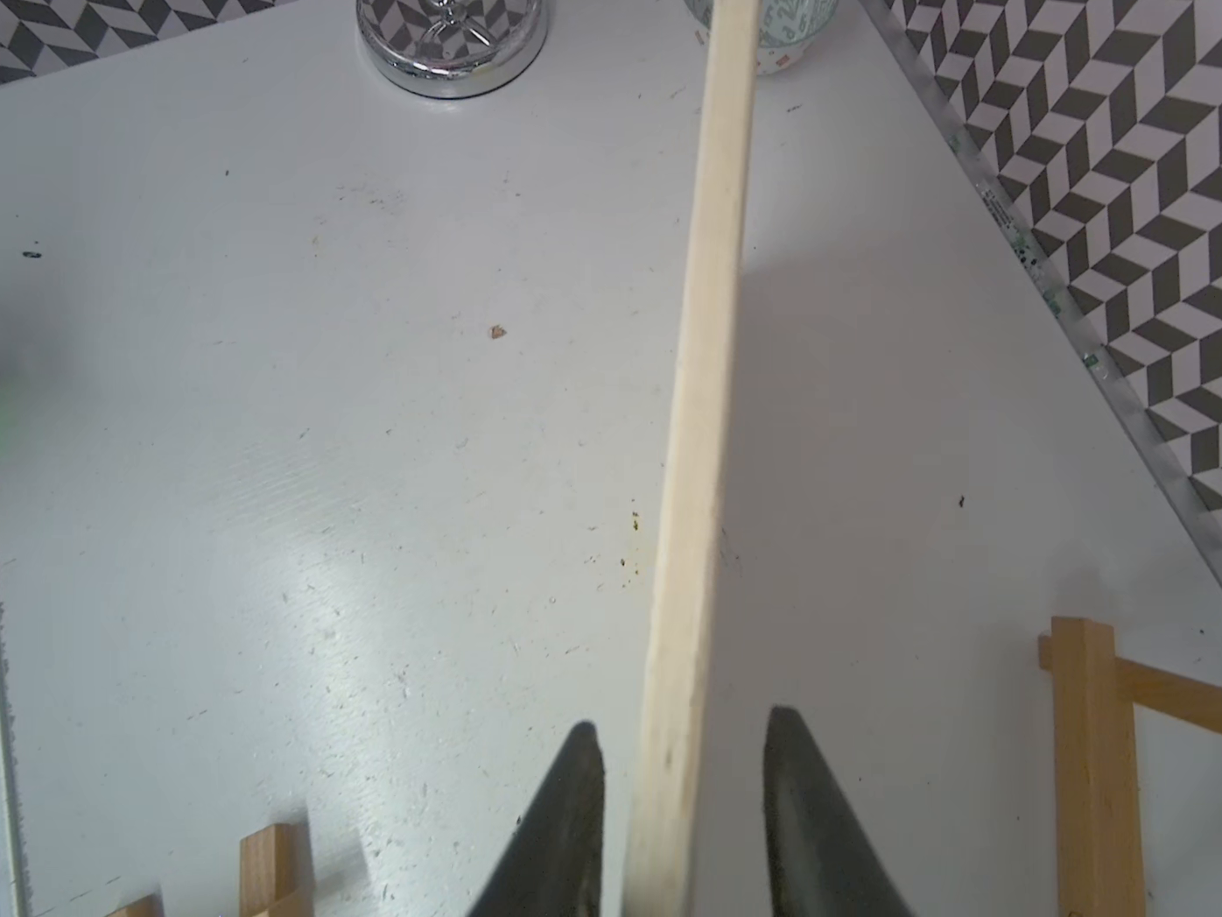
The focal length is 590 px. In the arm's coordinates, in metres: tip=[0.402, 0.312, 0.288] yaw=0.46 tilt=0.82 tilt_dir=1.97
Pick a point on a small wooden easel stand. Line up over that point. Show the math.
Small wooden easel stand: pixel (1104, 685)
Going straight down, the gripper lands at: (634, 743)
Offset right in the image ≈ 0.274 m
Offset up in the image ≈ -0.003 m
Image right, in the arm's axes = (cos(yaw), sin(yaw)) = (cos(0.46), sin(0.46)) = (0.896, 0.444)
Image up, in the arm's axes = (-sin(yaw), cos(yaw)) = (-0.444, 0.896)
Move = offset right × image right + offset up × image up = 0.274 × (0.896, 0.444) + (-0.003) × (-0.444, 0.896) = (0.247, 0.119) m
Target = tip + move = (0.402, 0.312) + (0.247, 0.119) = (0.649, 0.431) m
Length of the move = √(0.247² + 0.119²) = 0.274 m
Already lined up (within 0.02 m)? 0.274 ≥ 0.02, so no
